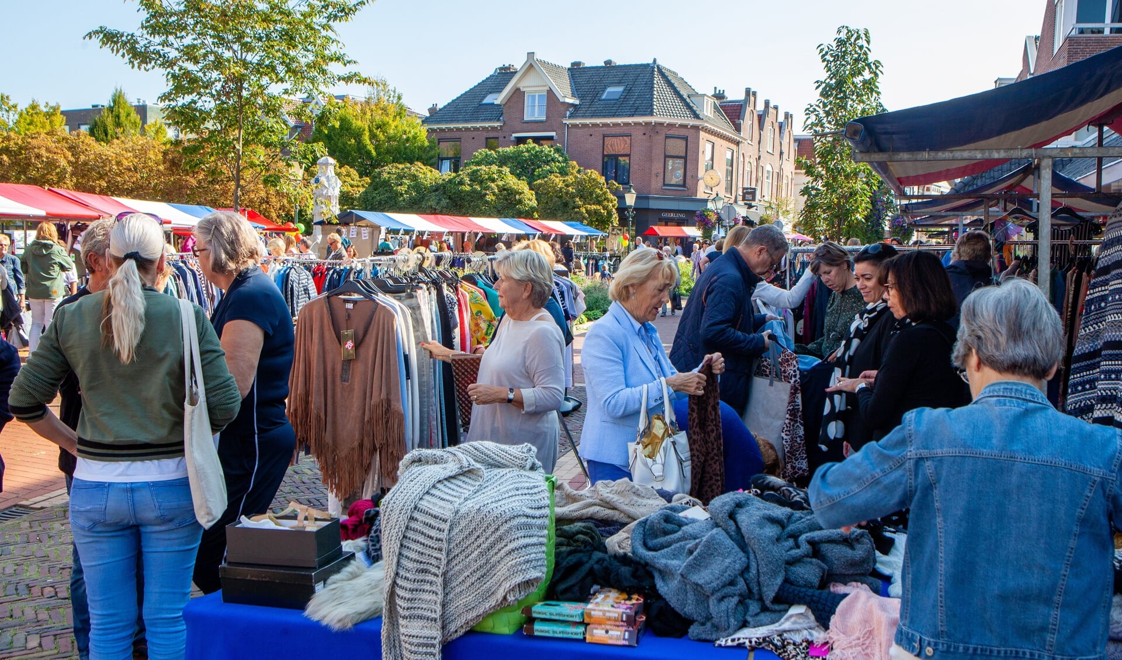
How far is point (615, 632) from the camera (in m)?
2.152
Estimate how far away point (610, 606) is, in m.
2.193
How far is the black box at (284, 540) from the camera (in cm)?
242.4
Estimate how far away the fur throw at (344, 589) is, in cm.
232.8
